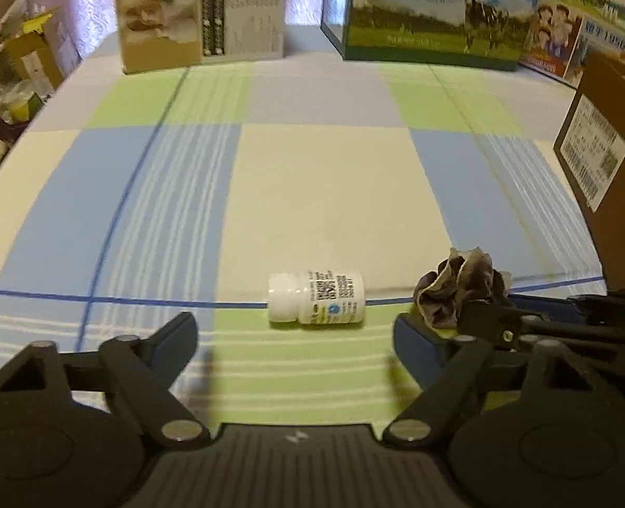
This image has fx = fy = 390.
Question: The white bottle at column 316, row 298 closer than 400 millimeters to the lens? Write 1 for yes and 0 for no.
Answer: 1

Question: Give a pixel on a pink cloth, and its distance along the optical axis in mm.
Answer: Not found.

